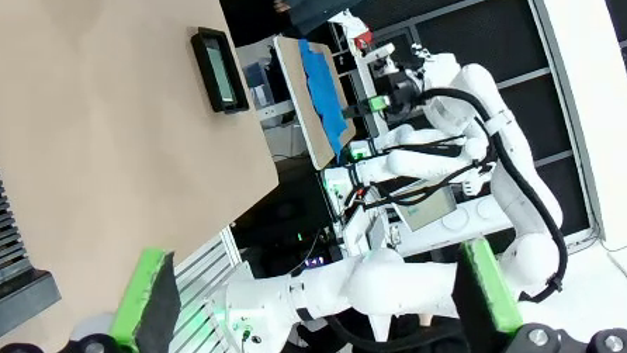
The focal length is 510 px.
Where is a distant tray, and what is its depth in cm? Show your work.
Position in the image: (207, 69)
Edges: (206, 29), (232, 112)
Apparent size = √((232 - 206)² + (112 - 29)²) = 87 px
Actual size ≈ 18.9 cm
Depth = focal length × actual size / apparent size = 510 × 18.9 / 87 = 110.8 cm
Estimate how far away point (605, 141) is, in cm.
427.6
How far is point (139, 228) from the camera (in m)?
0.660
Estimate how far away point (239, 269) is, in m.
1.175
